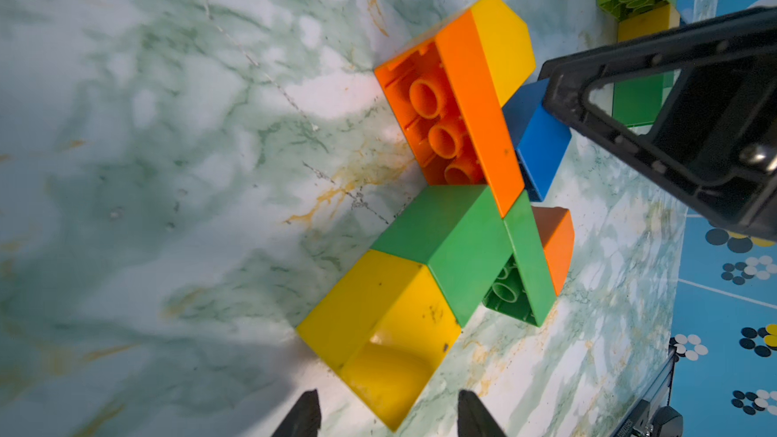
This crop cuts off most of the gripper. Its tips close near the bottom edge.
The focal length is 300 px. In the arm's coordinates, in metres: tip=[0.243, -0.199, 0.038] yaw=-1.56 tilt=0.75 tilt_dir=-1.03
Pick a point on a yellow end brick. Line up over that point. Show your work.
Yellow end brick: at (381, 321)
Spot straight below the gripper: (382, 407)
Offset right in the image ≈ -0.003 m
Offset up in the image ≈ 0.029 m
Image right, in the arm's axes = (cos(yaw), sin(yaw)) = (cos(-1.56), sin(-1.56)) = (0.011, -1.000)
Image up, in the arm's axes = (-sin(yaw), cos(yaw)) = (1.000, 0.011)
Move = offset right × image right + offset up × image up = -0.003 × (0.011, -1.000) + 0.029 × (1.000, 0.011) = (0.029, 0.003) m
New position = tip + move = (0.243, -0.199) + (0.029, 0.003) = (0.272, -0.196) m
Length of the move = √(0.029² + 0.003²) = 0.029 m
Lined up to begin with (within 0.02 m)? 0.029 ≥ 0.02, so no
